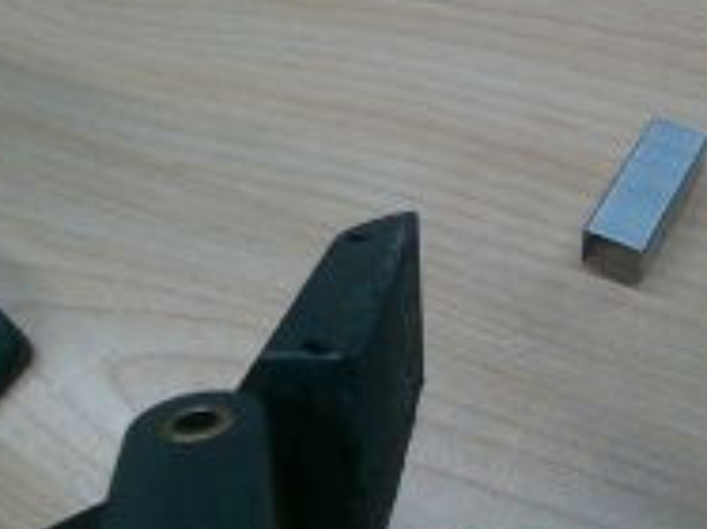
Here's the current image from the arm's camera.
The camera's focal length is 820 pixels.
how far behind point 126,440, depth-wise, is point 145,311? (in millimetres)
101
Depth reading at point 534,228? (in millimetres)
163
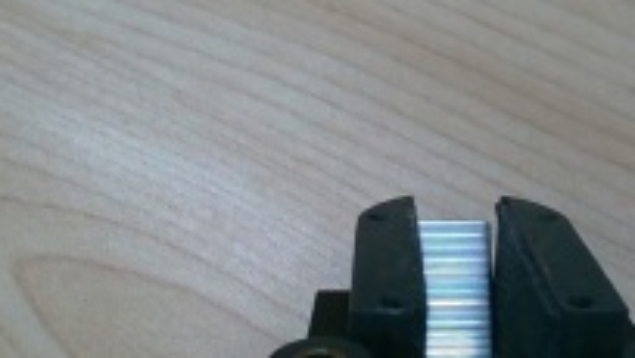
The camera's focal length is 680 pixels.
Depth reading at point 574,126? (in millimetres)
126
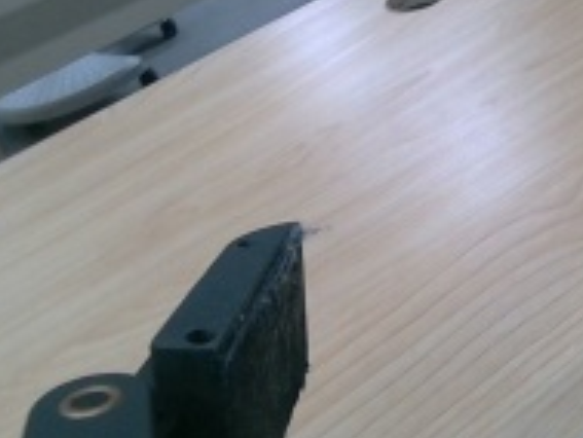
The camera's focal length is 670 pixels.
Depth reading at point 60,424? (in millimetres)
69
